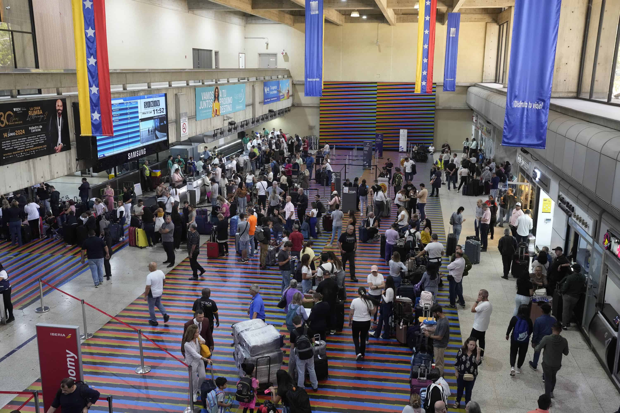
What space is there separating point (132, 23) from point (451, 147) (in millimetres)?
22655

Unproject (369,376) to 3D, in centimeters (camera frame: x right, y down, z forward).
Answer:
(96, 272, 845)

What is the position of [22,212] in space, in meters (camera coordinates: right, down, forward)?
(-7.93, 0.17, 14.58)

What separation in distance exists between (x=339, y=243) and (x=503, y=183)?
9.57 m

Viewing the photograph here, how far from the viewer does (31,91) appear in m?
11.4

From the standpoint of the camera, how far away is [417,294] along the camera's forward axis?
10078mm

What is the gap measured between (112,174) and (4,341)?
10.5 meters

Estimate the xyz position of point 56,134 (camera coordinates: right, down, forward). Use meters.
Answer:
(-5.74, -1.63, 12.00)

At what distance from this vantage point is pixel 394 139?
120 feet

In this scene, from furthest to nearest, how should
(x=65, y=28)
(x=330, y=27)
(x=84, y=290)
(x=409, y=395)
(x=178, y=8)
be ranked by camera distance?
(x=330, y=27) → (x=178, y=8) → (x=65, y=28) → (x=84, y=290) → (x=409, y=395)

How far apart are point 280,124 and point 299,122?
4.58 feet

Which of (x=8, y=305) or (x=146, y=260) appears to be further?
(x=146, y=260)

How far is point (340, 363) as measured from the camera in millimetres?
8844

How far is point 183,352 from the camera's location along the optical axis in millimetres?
7531

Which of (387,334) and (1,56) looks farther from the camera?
(1,56)

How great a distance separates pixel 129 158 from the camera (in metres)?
15.4

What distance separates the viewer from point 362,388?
26.7 ft

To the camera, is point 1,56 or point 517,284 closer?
point 517,284

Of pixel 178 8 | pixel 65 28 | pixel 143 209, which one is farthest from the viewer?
pixel 178 8

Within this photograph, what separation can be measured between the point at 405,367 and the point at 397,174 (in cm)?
1221

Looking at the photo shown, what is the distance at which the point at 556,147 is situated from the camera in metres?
10.8

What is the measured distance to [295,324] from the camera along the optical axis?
7.74 m

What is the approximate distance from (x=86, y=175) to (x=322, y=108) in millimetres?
19382
